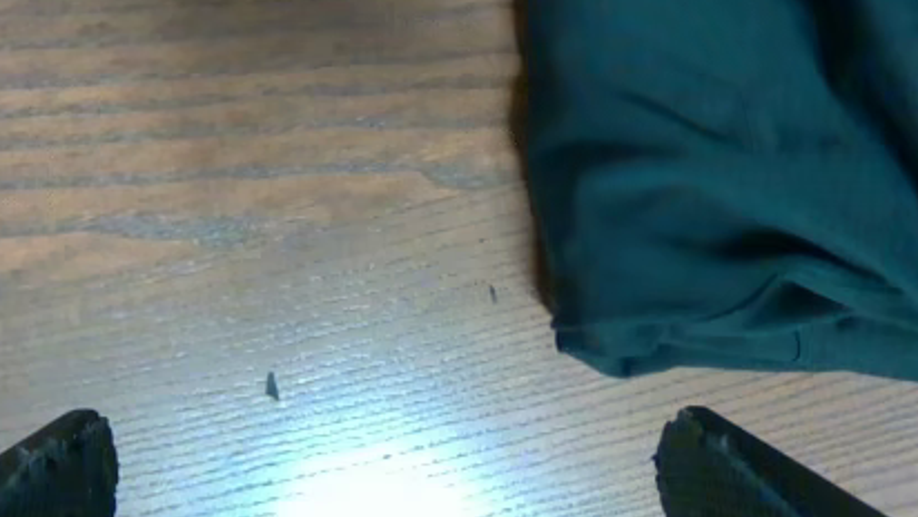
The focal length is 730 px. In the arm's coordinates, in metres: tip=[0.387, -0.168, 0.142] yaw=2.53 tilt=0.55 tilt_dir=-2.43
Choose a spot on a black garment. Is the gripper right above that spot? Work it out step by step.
Black garment: pixel (778, 232)
Spot straight below the gripper: (320, 323)
Gap right in the picture ≈ 0.158 m
Gap up in the picture ≈ 0.031 m
Picture right, in the arm's axes = (cos(yaw), sin(yaw)) = (cos(2.53), sin(2.53)) = (-0.819, 0.574)
Picture up, in the arm's axes = (-sin(yaw), cos(yaw)) = (-0.574, -0.819)
Move = gap right × picture right + gap up × picture up = 0.158 × (-0.819, 0.574) + 0.031 × (-0.574, -0.819) = (-0.147, 0.065) m
Target = tip + move = (0.387, -0.168) + (-0.147, 0.065) = (0.240, -0.103) m
Distance to move = √((-0.147)² + 0.065²) = 0.161 m
Lined up (within 0.02 m)? 0.161 ≥ 0.02, so no
